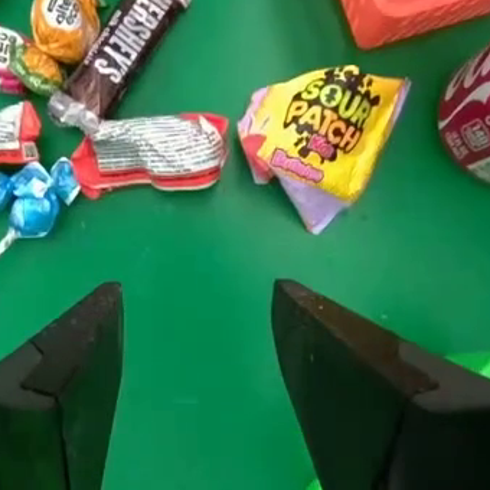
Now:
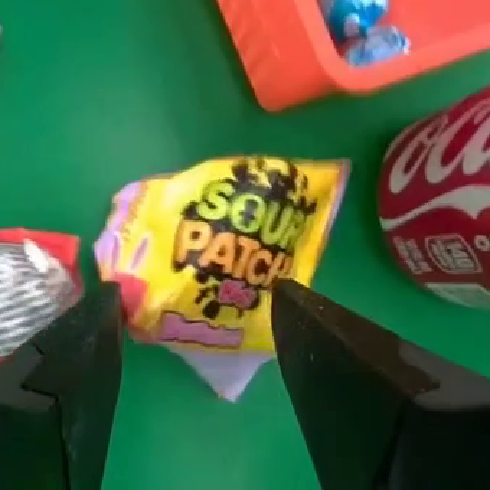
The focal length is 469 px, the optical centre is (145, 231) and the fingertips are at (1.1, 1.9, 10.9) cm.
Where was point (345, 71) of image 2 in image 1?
[391, 3]
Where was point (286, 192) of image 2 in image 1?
[357, 86]
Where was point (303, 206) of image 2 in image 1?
[368, 97]
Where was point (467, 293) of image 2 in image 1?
out of view
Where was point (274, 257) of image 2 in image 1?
[347, 128]
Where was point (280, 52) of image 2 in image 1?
[362, 1]
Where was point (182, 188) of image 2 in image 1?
[293, 86]
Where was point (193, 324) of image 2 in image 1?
[292, 159]
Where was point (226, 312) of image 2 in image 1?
[313, 156]
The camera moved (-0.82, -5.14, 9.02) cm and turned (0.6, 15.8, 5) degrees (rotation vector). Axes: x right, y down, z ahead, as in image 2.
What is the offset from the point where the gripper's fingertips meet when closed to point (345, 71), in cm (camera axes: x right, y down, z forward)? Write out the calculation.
In image 1: (391, 3)
Lens distortion: small
Corrected for the turn = (391, 3) rotated by (-0.6, -15.8, -5) degrees = (225, 16)
Shift in x = 225 - 345 = -120 px
Pixels from centre = 225 - 145 = 80 px
Depth = (focal length * move right - pixels from centre * move ahead) / shift = (469 * (-0.82) - 80 * 9.02) / (-120) = (-384.58 - 721.6) / (-120) = -1106.18 / (-120) = 9.2 cm
Right of the camera = (x - centre x) * depth / focal length = (345 - 145) * 9.2 / 469 = 3.9 cm
Down from the camera = (y - centre y) * depth / focal length = (71 - 231) * 9.2 / 469 = -3.1 cm
Offset = (right, down, depth) - fingertips = (3.9, -3.1, 9.2) - (1.1, 1.9, 10.9) = (2.8, -5.0, -1.7) cm
Is that point where the fingertips would close? no
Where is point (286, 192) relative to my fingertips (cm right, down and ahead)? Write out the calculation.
In image 1: (357, 86)
Lens distortion: small
Corrected for the turn = (357, 86) rotated by (-0.6, -15.8, -5) degrees = (203, 91)
Shift in y = 91 - 192 = -101 px
Pixels from centre = 91 - 231 = -140 px
Depth = (focal length * move down - pixels from centre * move ahead) / shift = (469 * (-5.14) - (-140) * 9.02) / (-101) = (-2410.66 - (-1262.8)) / (-101) = -1147.86 / (-101) = 11.4 cm
Right of the camera = (x - centre x) * depth / focal length = (286 - 145) * 11.4 / 469 = 3.4 cm
Down from the camera = (y - centre y) * depth / focal length = (192 - 231) * 11.4 / 469 = -0.9 cm
Offset = (right, down, depth) - fingertips = (3.4, -0.9, 11.4) - (1.1, 1.9, 10.9) = (2.3, -2.8, 0.5) cm
Is that point where the fingertips would close? no
